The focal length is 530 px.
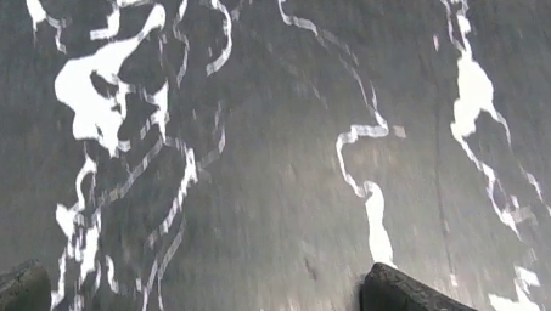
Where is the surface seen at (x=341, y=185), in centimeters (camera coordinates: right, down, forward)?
(2.0, 0.9, 16.6)

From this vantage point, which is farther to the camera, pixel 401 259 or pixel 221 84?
pixel 221 84

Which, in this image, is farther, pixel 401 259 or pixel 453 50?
pixel 453 50

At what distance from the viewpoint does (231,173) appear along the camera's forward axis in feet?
0.548

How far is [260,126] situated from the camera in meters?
0.174

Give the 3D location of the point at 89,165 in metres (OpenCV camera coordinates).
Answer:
(-0.061, 0.003, 0.167)

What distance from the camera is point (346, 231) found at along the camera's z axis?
0.160 m

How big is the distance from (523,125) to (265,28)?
0.294ft

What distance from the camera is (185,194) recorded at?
163 millimetres

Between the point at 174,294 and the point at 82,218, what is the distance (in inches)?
1.53

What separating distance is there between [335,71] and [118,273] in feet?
0.319

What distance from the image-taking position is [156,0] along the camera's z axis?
0.195 m

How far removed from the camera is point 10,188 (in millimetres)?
162

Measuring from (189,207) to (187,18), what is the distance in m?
0.071

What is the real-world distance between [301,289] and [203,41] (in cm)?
9.2

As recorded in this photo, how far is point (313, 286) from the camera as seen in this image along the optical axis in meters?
0.153

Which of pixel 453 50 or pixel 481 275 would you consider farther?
pixel 453 50

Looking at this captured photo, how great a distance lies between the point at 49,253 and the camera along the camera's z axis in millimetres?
154

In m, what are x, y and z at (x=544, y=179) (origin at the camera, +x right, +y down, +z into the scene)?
(0.081, 0.008, 0.169)

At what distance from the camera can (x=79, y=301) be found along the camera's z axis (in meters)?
0.148
